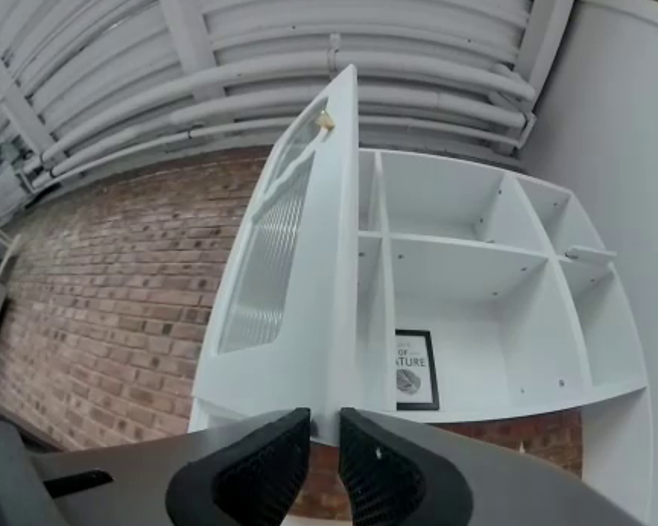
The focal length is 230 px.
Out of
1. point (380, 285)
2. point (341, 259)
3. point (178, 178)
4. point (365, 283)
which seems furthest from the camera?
point (178, 178)

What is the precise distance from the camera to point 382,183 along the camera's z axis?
516 millimetres

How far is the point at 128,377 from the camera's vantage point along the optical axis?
1.819 ft

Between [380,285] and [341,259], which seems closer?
[341,259]

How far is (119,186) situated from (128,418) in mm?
1470

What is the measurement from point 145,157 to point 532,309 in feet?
7.006

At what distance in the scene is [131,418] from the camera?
0.480 metres

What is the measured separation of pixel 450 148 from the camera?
1220mm

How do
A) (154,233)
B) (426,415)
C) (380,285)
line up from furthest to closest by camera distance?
(154,233) → (380,285) → (426,415)

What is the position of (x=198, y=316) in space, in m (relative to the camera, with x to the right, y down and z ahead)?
(-0.431, 0.168, 0.677)

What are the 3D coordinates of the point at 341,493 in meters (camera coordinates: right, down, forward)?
(0.035, 0.556, 0.395)

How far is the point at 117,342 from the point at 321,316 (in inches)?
37.03

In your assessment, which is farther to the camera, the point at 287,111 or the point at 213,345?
the point at 287,111

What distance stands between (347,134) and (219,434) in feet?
0.843

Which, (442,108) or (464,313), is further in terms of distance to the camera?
(442,108)

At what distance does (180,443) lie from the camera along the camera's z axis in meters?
0.052

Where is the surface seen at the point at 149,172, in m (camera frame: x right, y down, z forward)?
(-1.135, -0.623, 1.237)

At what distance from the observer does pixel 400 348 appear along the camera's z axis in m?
0.525

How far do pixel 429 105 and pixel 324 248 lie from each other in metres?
1.200

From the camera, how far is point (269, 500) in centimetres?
5.8

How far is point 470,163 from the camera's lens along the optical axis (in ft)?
1.954

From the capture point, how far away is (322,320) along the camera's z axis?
0.435ft

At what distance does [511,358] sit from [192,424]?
2.349 feet
